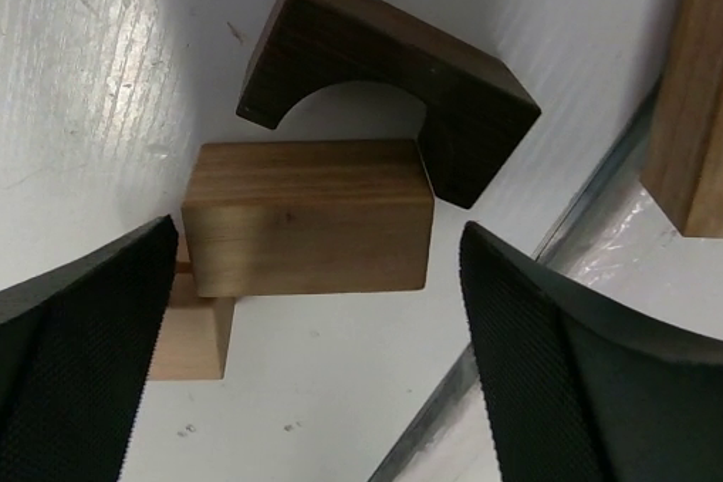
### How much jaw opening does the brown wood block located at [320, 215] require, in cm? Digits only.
4.0

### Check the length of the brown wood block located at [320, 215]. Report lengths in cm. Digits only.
5.9

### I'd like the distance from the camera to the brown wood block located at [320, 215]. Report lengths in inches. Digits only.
5.2

